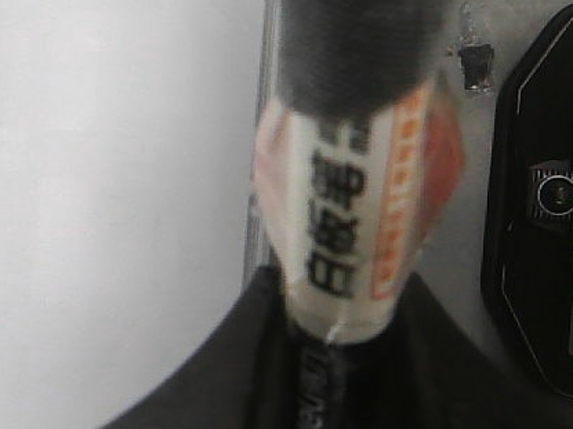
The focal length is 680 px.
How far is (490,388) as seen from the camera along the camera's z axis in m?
0.083

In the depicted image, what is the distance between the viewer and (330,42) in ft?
0.226

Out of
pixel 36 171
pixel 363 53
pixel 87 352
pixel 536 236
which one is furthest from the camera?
pixel 536 236

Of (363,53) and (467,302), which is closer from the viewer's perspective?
(363,53)

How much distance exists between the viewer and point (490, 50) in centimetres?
98.1

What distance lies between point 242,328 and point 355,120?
0.040m

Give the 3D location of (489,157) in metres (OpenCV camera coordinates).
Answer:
(0.303, -0.084, 0.990)

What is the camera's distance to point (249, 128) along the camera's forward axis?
368 mm

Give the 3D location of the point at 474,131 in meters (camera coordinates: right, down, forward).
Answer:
(0.282, -0.124, 0.995)

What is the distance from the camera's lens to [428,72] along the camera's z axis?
0.238ft

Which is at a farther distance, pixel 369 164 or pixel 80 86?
pixel 80 86

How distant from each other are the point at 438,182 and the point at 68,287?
0.794 ft

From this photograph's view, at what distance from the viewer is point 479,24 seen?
0.986 metres

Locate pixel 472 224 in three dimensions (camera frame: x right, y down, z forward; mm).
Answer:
(278, 15, 998)

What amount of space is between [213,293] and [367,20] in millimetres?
305

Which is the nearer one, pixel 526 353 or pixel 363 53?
pixel 363 53

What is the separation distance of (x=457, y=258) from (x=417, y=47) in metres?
0.969

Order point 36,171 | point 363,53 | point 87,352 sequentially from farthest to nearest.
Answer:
point 87,352 > point 36,171 > point 363,53

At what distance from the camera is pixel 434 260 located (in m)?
1.011

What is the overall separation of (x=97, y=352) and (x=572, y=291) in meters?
0.648

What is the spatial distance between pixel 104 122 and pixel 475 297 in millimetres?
800

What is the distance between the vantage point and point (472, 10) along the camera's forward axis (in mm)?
987

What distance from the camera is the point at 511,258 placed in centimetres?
87.4
